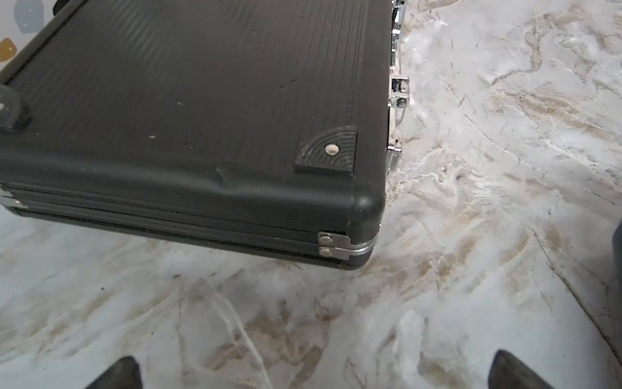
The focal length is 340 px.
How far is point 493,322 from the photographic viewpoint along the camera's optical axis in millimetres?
172

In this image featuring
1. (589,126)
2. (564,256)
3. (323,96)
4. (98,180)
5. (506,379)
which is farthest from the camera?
(589,126)

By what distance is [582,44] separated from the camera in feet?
0.941

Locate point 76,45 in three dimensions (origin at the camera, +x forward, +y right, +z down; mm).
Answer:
(188, -130, -78)

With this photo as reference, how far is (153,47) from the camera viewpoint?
0.187 metres

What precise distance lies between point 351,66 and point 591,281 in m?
0.165

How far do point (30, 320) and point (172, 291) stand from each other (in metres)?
0.069

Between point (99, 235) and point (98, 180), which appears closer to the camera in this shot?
point (98, 180)

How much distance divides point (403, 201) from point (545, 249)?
81mm

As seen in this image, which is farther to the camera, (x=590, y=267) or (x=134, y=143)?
(x=590, y=267)

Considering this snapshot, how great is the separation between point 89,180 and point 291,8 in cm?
14.4

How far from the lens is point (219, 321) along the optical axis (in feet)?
0.567

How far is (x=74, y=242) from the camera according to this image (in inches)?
7.71

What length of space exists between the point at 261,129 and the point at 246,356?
99mm

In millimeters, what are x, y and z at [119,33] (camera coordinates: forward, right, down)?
(194, -109, -86)

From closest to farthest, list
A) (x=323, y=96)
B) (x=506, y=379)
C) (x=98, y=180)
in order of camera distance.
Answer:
(x=506, y=379), (x=98, y=180), (x=323, y=96)

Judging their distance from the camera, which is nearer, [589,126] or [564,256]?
[564,256]

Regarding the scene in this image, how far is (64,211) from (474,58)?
11.89 inches

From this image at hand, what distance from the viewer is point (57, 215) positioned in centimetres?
18.3

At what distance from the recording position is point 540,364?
162mm

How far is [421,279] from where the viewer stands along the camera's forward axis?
7.20 inches

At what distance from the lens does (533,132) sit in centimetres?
23.6

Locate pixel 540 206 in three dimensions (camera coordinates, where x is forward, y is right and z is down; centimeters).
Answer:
(20.5, 13.9, 0.6)
